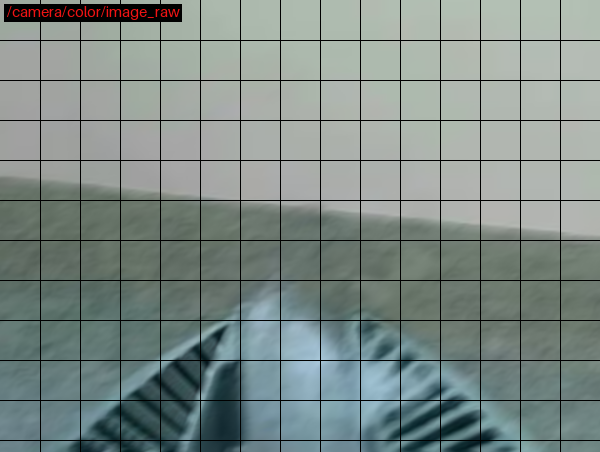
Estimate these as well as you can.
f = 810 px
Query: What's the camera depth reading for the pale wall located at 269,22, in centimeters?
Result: I'd say 42.8 cm.
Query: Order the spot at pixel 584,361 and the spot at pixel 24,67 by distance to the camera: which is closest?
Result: the spot at pixel 584,361
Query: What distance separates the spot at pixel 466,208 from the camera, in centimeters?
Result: 47.3 cm from the camera.
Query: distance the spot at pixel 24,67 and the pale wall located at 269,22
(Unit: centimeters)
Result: Roughly 14.4 cm.
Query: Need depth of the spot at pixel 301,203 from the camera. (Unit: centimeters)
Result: Roughly 48.3 cm from the viewpoint.
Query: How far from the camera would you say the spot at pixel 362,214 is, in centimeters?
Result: 48.2 cm from the camera.
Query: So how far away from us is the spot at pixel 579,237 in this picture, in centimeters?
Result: The spot at pixel 579,237 sits about 48.6 cm away.
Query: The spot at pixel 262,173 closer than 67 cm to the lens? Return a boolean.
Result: true
